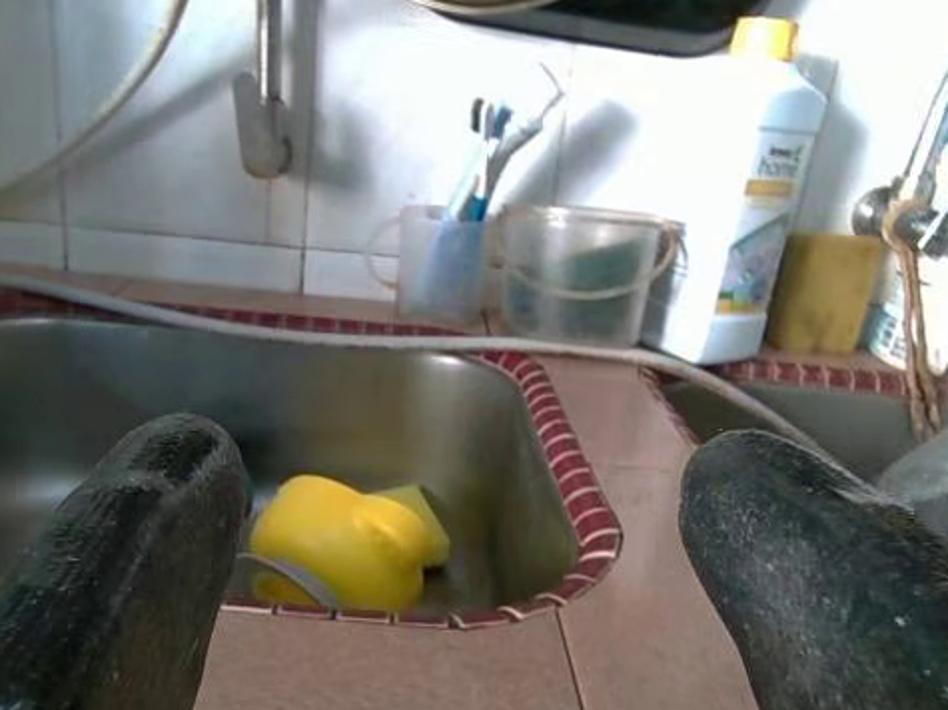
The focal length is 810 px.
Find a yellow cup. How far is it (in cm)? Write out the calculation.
Location: (360, 543)
Opposite edges: (259, 517), (422, 571)
Apparent size = √((422 − 259)² + (571 − 517)²) = 172 px
Physical size ≈ 10.1 cm
Distance = focal length × physical size / apparent size = 810 × 10.1 / 172 = 47.6 cm
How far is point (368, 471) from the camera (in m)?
0.599
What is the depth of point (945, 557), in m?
0.069
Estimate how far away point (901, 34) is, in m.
0.572
